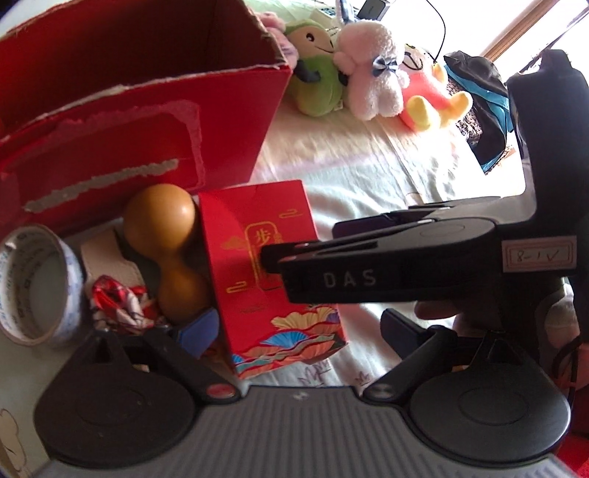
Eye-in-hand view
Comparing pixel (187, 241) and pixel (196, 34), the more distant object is pixel (196, 34).
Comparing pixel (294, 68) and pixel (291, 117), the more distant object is pixel (291, 117).
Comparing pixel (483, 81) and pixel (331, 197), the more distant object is pixel (483, 81).
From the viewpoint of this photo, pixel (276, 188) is twenty centimetres away.
